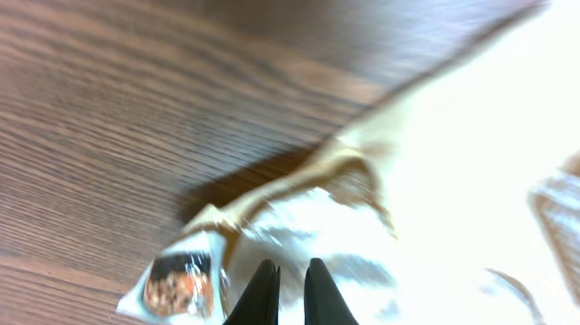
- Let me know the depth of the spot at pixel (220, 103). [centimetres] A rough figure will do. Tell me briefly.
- The estimated depth of the spot at pixel (220, 103) from the camera is 13 cm.
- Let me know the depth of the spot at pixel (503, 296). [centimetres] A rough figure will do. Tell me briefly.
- The estimated depth of the spot at pixel (503, 296) from the camera is 16 cm.
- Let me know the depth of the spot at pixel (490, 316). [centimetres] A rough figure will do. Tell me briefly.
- The estimated depth of the spot at pixel (490, 316) from the camera is 17 cm.
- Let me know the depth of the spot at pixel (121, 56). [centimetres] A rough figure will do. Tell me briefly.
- The estimated depth of the spot at pixel (121, 56) from the camera is 12 cm.
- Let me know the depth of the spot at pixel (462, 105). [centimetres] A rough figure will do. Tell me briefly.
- The estimated depth of the spot at pixel (462, 105) from the camera is 12 cm.
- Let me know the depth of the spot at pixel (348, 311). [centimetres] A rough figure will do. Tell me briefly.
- The estimated depth of the spot at pixel (348, 311) from the camera is 6 cm.
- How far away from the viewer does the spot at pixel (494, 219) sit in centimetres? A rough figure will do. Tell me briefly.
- From the viewpoint of this photo, the spot at pixel (494, 219) is 14 cm away.
